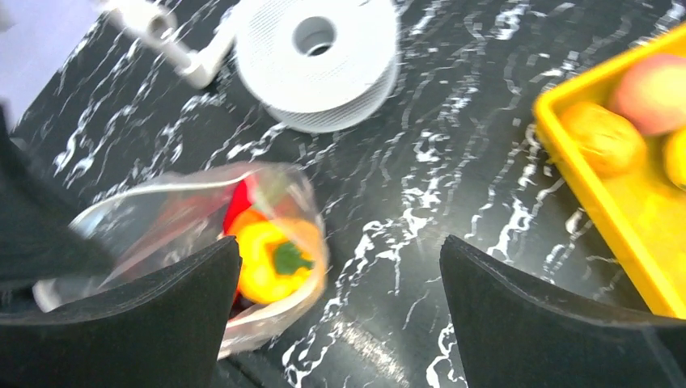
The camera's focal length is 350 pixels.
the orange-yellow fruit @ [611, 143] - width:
56 mm
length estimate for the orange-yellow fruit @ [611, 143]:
82 mm
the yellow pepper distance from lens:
278 mm
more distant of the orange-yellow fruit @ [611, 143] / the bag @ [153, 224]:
the orange-yellow fruit
